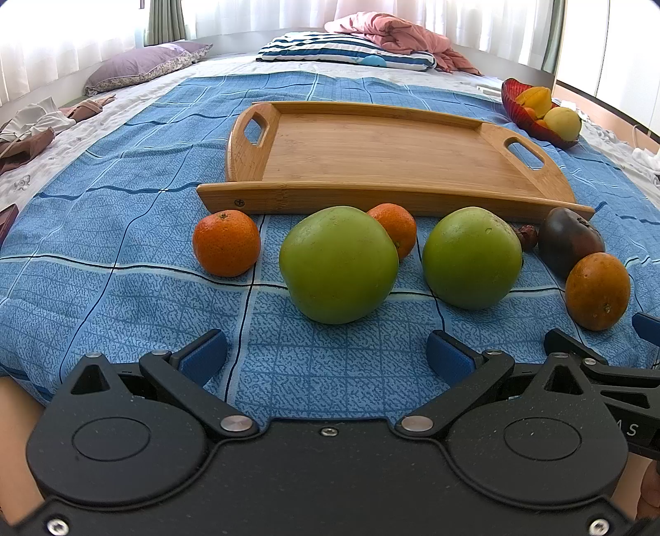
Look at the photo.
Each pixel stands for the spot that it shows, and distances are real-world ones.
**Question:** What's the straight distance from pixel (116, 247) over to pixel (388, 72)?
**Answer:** 98.6 centimeters.

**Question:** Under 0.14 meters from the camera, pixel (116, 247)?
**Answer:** Nope.

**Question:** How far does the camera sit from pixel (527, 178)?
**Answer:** 30.3 centimeters.

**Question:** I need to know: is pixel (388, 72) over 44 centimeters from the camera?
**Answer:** Yep.

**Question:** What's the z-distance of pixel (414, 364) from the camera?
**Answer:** 13.9 centimeters.

